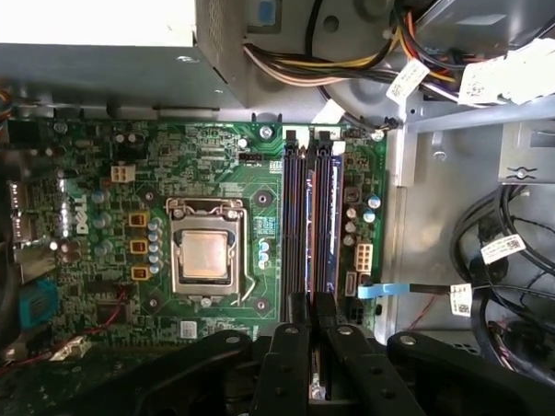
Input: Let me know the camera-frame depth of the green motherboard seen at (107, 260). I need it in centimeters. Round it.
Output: 25 cm
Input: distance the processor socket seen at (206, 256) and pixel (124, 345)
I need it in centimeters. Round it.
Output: 9 cm
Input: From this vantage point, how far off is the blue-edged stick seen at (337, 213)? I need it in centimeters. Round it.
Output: 22 cm
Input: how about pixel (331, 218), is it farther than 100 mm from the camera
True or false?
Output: True
